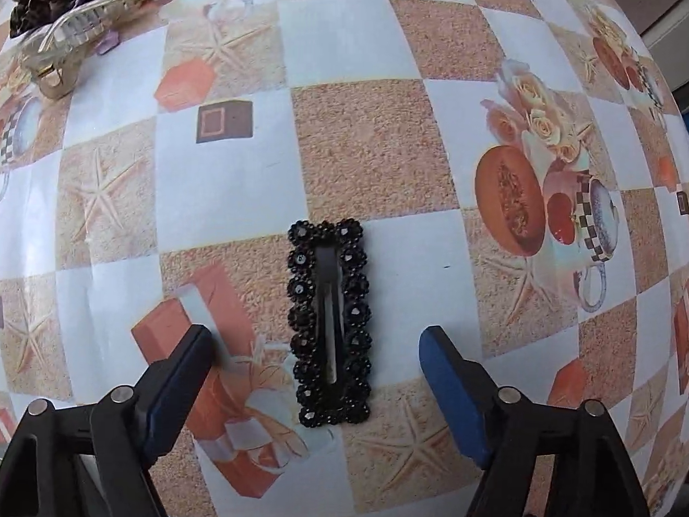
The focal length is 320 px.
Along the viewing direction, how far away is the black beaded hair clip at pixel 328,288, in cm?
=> 11.6 centimetres.
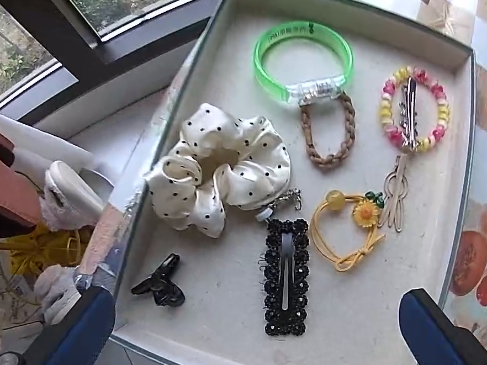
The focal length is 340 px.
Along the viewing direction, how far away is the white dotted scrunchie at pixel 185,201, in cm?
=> 20.6 centimetres.
